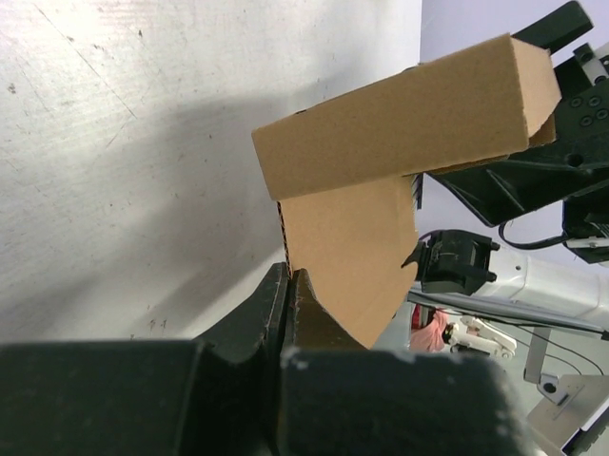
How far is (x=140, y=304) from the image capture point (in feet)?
0.575

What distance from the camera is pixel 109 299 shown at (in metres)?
0.160

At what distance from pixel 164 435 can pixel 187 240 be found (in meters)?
0.176

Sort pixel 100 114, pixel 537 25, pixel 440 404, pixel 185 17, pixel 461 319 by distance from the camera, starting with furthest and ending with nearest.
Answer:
pixel 461 319
pixel 537 25
pixel 185 17
pixel 100 114
pixel 440 404

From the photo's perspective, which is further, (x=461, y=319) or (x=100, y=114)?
(x=461, y=319)

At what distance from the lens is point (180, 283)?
0.649ft

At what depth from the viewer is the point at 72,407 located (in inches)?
1.20

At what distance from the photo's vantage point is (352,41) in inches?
14.51

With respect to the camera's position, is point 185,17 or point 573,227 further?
point 573,227

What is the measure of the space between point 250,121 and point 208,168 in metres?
0.049

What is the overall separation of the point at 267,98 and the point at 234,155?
52 millimetres

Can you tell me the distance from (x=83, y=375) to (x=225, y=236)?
0.648ft

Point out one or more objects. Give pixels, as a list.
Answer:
- paper box (400, 123)

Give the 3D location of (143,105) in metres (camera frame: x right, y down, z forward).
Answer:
(-0.069, -0.055, 0.162)

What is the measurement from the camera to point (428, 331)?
1461mm

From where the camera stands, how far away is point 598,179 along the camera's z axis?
8.49 inches

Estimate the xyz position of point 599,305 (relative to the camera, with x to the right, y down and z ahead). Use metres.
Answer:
(0.365, 0.090, 0.454)

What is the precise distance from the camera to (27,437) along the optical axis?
0.029m
